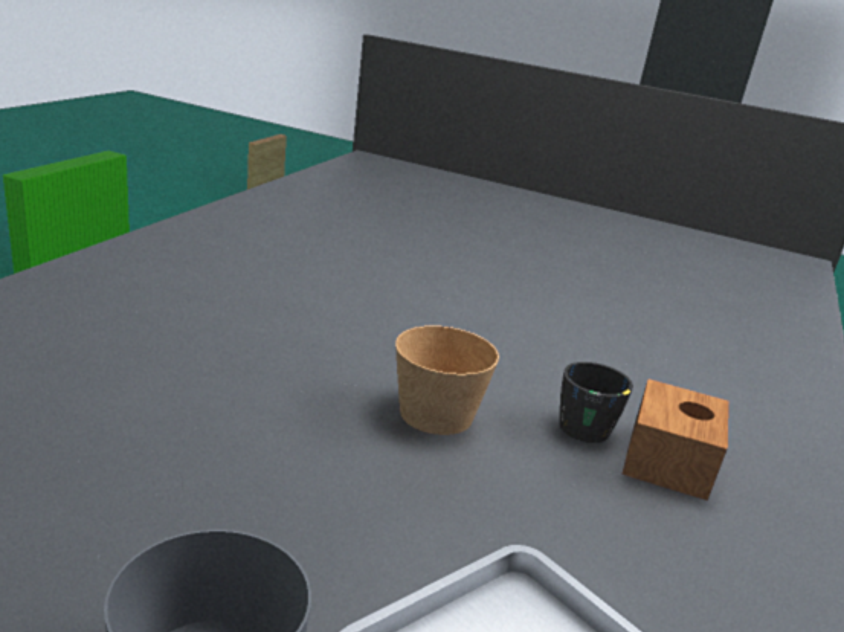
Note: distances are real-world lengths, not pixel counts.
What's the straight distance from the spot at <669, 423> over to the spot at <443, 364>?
approximately 0.220 metres
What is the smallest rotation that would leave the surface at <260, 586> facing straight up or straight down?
approximately 78 degrees
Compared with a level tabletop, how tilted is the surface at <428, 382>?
approximately 81 degrees
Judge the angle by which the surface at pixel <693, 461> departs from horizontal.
approximately 90 degrees
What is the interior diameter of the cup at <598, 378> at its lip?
approximately 0.060 metres
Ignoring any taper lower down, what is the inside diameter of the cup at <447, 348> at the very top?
approximately 0.093 metres
